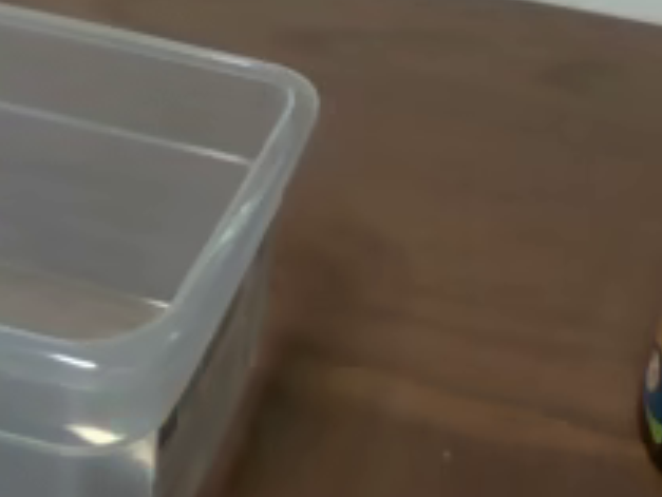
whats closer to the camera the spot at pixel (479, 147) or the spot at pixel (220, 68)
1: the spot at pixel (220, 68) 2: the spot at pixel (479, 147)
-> 1: the spot at pixel (220, 68)
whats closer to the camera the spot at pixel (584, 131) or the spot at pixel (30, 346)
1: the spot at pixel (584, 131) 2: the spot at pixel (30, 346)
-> 2: the spot at pixel (30, 346)
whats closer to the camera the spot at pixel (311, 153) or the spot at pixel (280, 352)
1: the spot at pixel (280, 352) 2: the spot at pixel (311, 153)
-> 1: the spot at pixel (280, 352)
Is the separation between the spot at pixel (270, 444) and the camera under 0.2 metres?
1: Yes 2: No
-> 2: No
